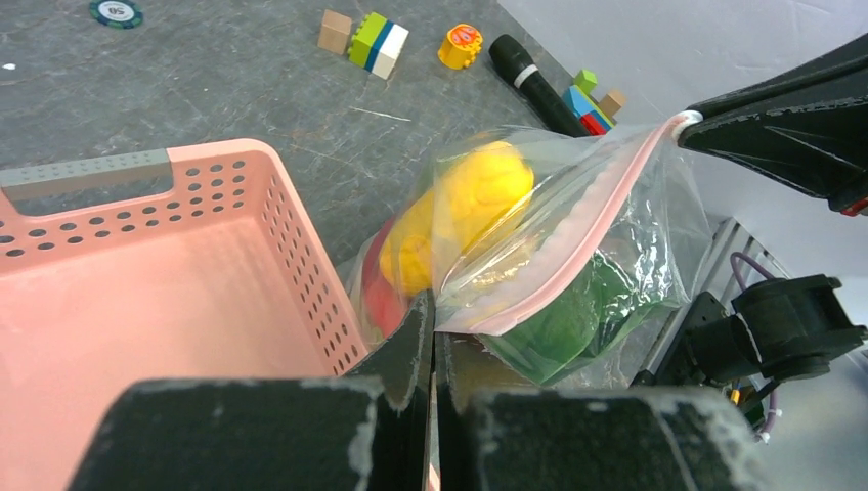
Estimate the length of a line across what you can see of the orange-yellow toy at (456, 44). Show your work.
Actual size ≈ 4.5 cm
Opposite edges: (445, 39), (476, 55)
Size in pixels = sqrt((476 - 445)^2 + (55 - 39)^2) = 35 px
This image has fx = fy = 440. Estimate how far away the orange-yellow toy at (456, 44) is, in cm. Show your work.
Distance = focal length * actual size / size in pixels = 440 * 4.5 / 35 = 56.6 cm
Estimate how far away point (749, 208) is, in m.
0.674
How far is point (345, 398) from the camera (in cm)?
3.3
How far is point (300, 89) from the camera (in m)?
0.458
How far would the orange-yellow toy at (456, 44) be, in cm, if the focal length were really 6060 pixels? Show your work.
Distance = focal length * actual size / size in pixels = 6060 * 4.5 / 35 = 779.1 cm
